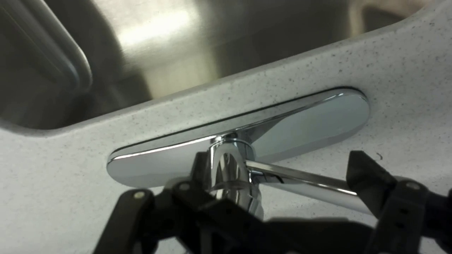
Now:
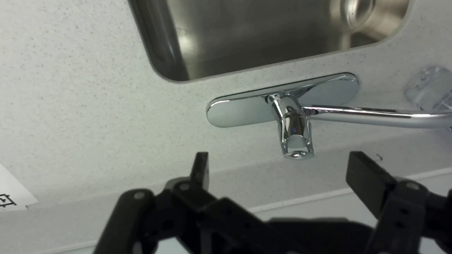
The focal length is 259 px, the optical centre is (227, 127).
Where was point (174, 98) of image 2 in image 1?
[49, 156]
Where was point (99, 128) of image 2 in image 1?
out of view
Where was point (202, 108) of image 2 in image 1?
[101, 164]
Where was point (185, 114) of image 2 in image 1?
[80, 174]
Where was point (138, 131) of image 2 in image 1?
[25, 198]
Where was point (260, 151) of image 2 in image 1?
hidden
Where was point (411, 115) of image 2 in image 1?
out of view
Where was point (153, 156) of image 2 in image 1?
[67, 222]
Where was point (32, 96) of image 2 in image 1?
out of view
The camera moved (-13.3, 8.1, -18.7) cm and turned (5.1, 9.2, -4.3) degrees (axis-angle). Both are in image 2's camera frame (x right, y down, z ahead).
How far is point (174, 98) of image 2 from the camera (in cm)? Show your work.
Same point in image 1: (49, 156)
Lens distortion: small
Corrected for the turn = (49, 156) rotated by (-5.1, -9.2, 4.3) degrees = (-26, 168)
Disparity in x = -26 - 174 = -200 px
Pixels from centre = -26 - 227 = -253 px
Depth = (focal length · move right - pixels from centre · move ahead) / disparity = (259 · (-13.3) - (-253) · (-18.7)) / (-200) = (-3444.7 - 4731.1) / (-200) = -8175.8 / (-200) = 40.9 cm
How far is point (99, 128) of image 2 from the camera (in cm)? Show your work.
Same point in image 1: out of view, so can't triangulate
Depth ≈ 42.3 cm
